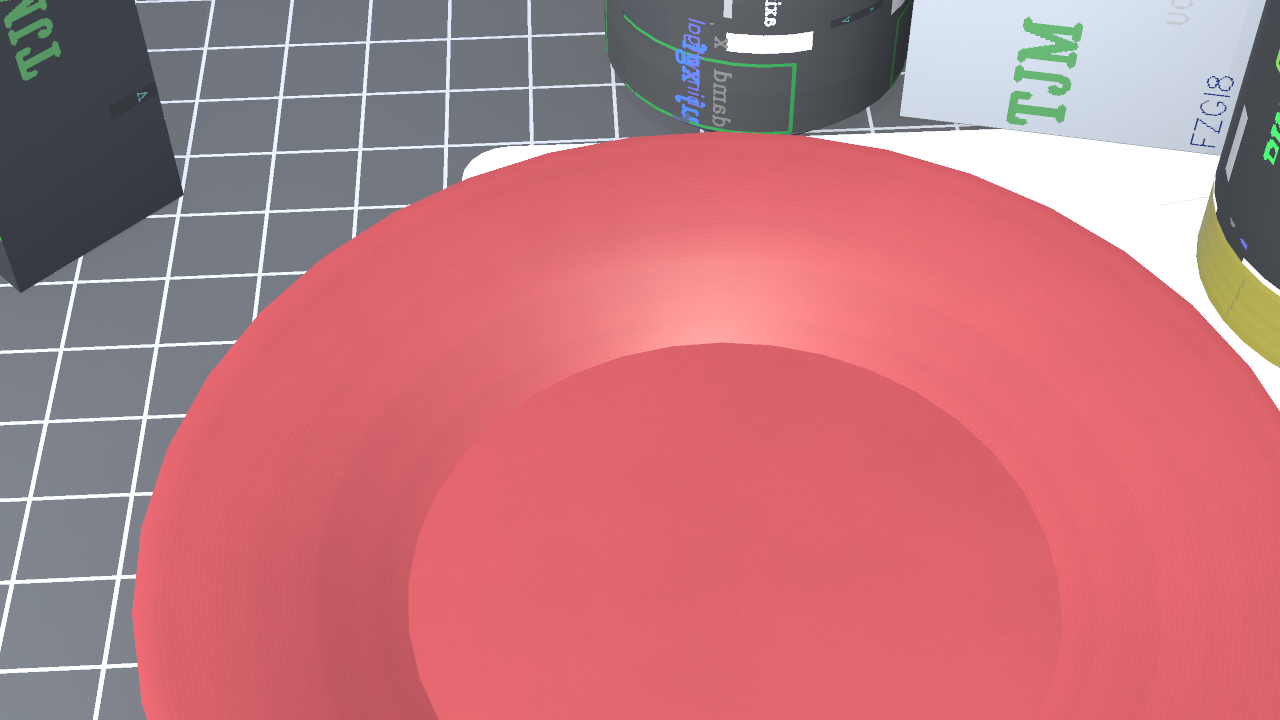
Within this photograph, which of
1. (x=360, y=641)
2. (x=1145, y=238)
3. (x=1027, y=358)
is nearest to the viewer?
(x=360, y=641)

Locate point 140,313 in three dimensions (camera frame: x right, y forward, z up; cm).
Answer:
(-9.2, 34.6, 0.9)

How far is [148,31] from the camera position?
40.2 cm

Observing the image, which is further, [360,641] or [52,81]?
[52,81]

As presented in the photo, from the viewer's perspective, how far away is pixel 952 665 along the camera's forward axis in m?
0.288

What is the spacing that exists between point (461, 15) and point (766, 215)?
0.100 m

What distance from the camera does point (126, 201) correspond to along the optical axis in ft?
1.168

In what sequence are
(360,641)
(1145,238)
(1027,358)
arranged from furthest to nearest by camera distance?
(1145,238), (1027,358), (360,641)

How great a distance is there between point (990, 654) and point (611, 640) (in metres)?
0.058

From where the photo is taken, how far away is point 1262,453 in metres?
0.298

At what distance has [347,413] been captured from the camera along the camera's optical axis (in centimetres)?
31.3

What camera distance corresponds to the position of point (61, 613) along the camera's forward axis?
30.1cm

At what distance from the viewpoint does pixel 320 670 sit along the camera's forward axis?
28.1 cm

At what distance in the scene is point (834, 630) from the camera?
0.959 ft

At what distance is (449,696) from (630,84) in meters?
0.142

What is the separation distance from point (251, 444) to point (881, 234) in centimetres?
11.7

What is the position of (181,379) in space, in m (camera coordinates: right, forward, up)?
(-0.082, 0.335, -0.003)

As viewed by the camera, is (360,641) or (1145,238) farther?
(1145,238)

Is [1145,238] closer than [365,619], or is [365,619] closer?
[365,619]

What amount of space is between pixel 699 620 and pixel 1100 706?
0.062 m

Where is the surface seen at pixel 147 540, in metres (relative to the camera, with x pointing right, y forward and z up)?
(-0.075, 0.286, -0.027)

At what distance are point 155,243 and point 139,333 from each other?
0.077 feet

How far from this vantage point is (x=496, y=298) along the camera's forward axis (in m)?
0.331
